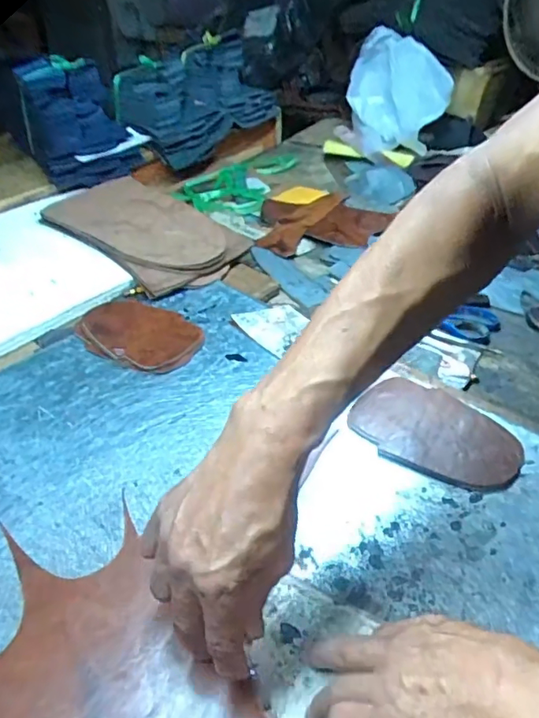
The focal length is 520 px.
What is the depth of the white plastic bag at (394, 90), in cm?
110.7
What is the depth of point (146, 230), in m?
0.781
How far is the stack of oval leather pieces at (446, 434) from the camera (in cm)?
49.4
